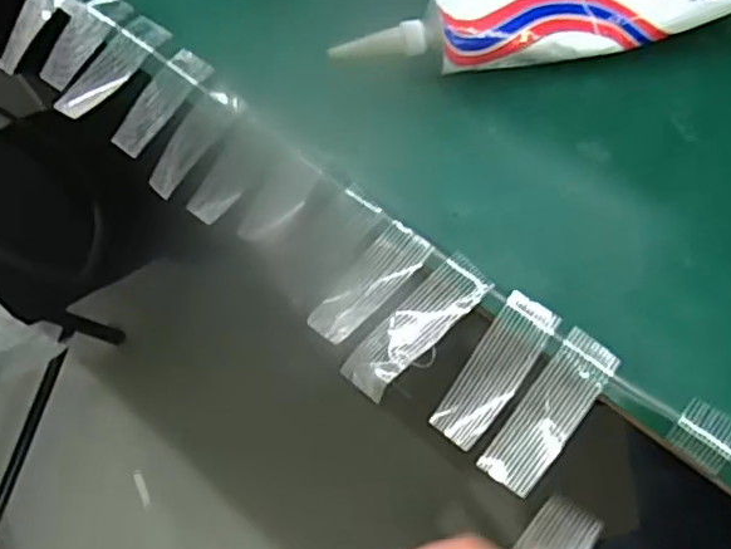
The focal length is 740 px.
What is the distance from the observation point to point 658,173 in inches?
11.18

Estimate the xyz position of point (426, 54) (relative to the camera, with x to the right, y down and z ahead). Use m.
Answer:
(0.025, -0.091, 0.304)

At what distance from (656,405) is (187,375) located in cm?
95.0

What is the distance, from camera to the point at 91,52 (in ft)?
1.125

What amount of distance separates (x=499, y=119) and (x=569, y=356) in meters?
0.102

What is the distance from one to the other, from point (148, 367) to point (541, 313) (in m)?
0.953

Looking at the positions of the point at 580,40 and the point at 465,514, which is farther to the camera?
the point at 465,514

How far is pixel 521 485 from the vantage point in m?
0.246

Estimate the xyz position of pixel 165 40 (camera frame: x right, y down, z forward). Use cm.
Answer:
(-9.1, -10.6, 34.0)

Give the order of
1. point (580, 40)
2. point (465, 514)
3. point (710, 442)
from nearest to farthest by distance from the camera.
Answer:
point (710, 442)
point (580, 40)
point (465, 514)

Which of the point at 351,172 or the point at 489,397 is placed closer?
the point at 489,397

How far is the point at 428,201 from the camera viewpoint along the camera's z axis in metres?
0.287

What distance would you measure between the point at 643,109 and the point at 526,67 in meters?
0.051

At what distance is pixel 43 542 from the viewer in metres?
0.996

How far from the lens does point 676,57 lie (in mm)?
308

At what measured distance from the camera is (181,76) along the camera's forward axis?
329 millimetres

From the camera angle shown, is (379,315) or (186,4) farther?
(186,4)

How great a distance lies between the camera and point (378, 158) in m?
0.299

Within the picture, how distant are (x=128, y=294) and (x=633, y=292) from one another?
3.098 feet

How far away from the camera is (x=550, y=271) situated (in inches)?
10.58

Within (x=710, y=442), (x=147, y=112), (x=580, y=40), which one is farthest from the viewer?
(x=147, y=112)

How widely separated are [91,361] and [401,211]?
0.931 meters

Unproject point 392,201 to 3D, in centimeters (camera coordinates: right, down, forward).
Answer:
(1.1, -2.9, 29.1)
